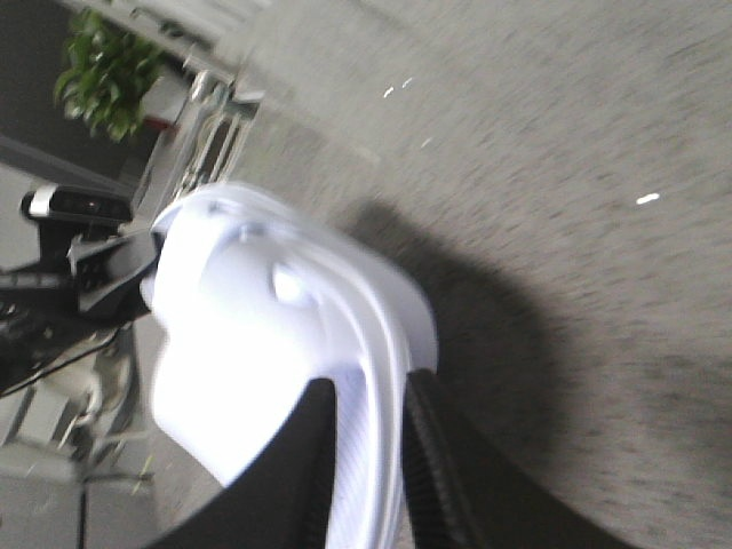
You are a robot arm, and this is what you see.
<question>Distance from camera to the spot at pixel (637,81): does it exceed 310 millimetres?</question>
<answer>no</answer>
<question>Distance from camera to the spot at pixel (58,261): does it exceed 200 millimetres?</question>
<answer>yes</answer>
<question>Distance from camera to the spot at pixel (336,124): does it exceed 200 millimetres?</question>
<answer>yes</answer>
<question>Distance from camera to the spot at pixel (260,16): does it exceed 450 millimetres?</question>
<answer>yes</answer>
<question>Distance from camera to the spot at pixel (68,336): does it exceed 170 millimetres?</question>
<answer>yes</answer>
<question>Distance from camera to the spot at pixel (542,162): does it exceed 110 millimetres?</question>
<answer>yes</answer>
